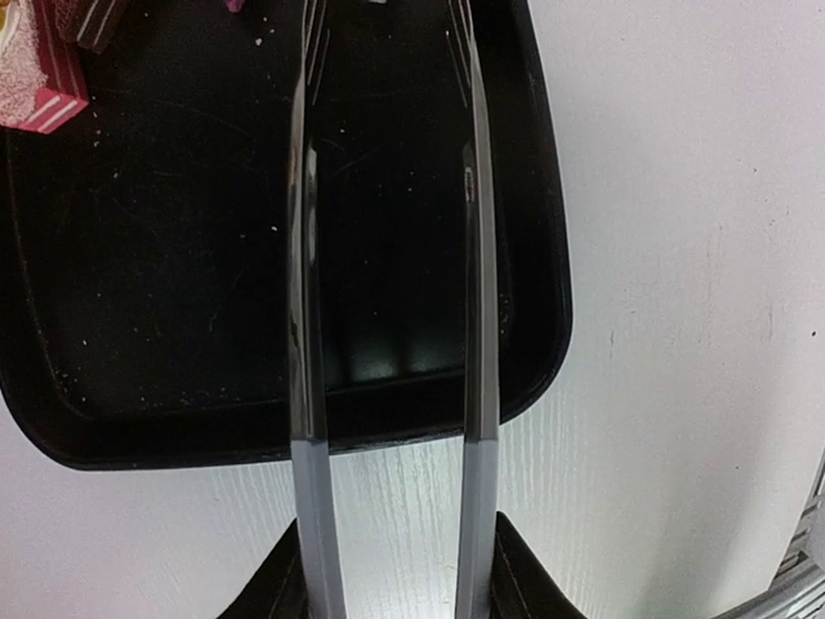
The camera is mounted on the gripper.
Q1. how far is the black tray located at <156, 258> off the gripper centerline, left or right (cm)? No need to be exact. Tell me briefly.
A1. About 10 centimeters to the left.

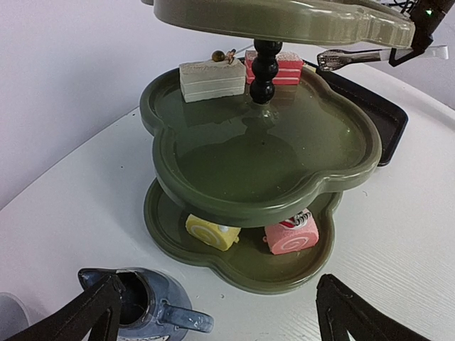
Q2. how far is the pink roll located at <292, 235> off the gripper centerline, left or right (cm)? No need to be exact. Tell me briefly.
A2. About 7 centimeters to the right.

